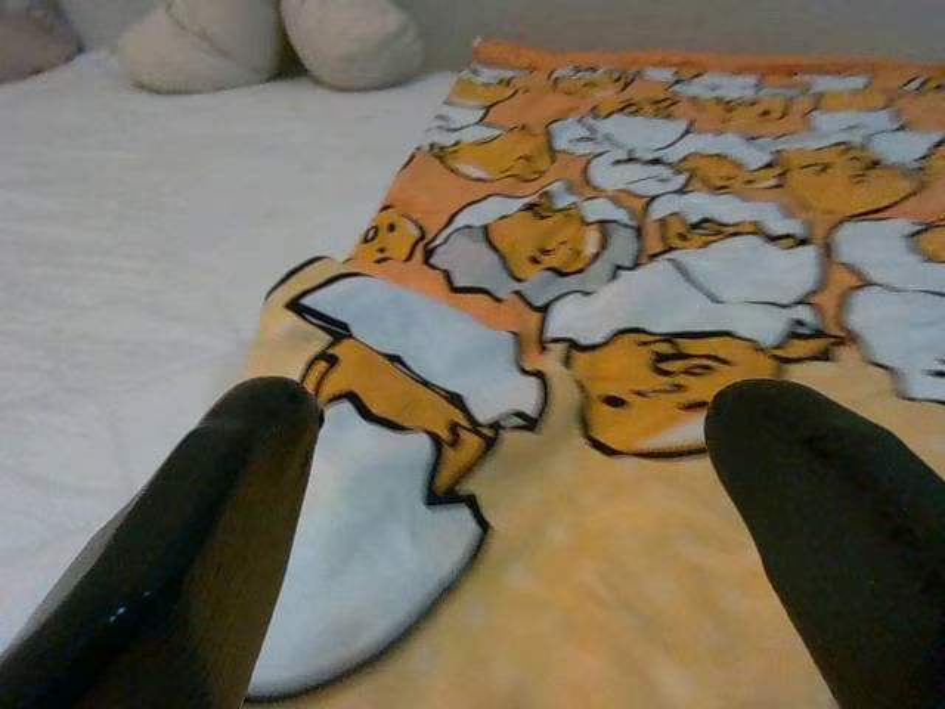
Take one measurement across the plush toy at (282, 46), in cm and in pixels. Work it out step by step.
Actual size: about 46.0 cm
Endpoints: (118, 46), (421, 46)
Apparent size = 421 - 118 = 303 px
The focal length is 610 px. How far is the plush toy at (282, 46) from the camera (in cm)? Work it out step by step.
Distance = focal length * actual size / apparent size = 610 * 46.0 / 303 = 92.6 cm
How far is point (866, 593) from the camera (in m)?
0.069
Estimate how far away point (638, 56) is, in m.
0.968
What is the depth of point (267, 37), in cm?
92.9
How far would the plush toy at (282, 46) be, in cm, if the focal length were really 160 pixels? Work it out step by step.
Distance = focal length * actual size / apparent size = 160 * 46.0 / 303 = 24.3 cm
